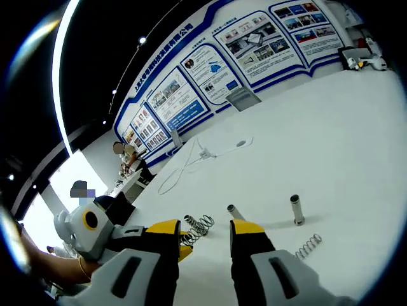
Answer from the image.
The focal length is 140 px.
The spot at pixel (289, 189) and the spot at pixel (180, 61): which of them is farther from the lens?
The spot at pixel (180, 61).
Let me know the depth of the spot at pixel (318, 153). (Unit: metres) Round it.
0.2 m.
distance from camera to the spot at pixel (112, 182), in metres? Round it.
3.7 m.
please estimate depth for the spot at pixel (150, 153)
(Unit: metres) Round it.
3.9 m.
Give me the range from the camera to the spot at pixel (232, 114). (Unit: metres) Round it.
2.2 m.
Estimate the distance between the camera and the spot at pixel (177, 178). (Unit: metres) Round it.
0.6 m.
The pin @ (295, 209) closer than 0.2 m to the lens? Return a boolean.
True
